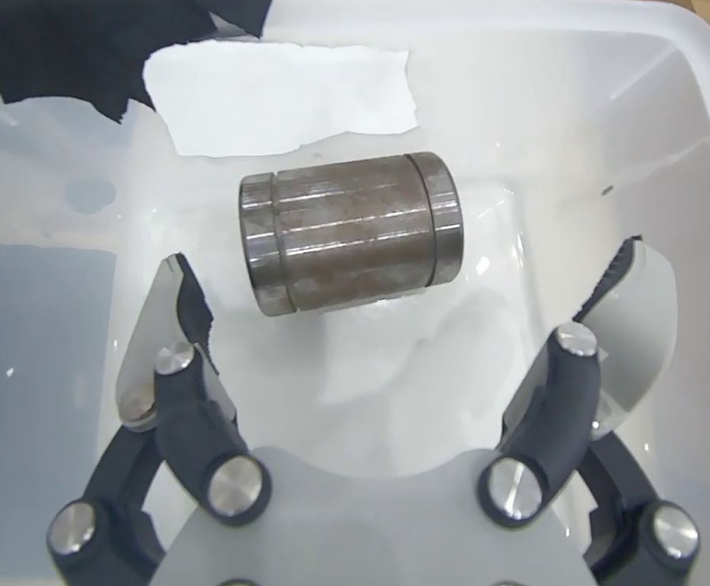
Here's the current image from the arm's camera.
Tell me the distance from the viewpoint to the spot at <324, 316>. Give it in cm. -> Around 16.5 cm.
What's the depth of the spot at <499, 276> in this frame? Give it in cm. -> Approximately 16.9 cm.
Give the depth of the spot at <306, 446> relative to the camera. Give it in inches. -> Its depth is about 6.4 in.
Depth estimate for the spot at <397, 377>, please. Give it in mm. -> Around 165 mm.
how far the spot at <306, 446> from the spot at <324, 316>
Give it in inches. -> I get 2.0 in.
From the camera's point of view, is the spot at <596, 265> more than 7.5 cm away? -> yep
